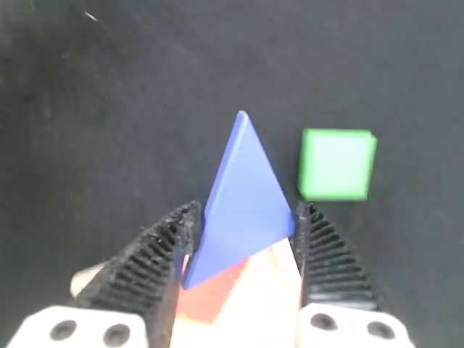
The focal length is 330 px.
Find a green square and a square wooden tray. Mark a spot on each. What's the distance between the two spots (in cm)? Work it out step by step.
Green square: at (337, 162), depth ≈ 17.1 cm
Square wooden tray: at (271, 290), depth ≈ 19.9 cm
Difference in the image plane ≈ 8.2 cm
Depth difference = 19.9 - 17.1 = 2.8 cm
Straight-line distance = √(difference in the image plane² + depth difference²) = √(8.2² + 2.8²) = 8.7 cm
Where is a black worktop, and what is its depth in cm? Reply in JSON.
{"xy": [109, 109], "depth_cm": 16.1}
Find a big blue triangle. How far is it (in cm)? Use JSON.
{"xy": [243, 192], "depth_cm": 12.3}
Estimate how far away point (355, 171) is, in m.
0.173
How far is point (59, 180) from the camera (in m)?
0.165
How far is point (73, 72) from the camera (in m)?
0.154
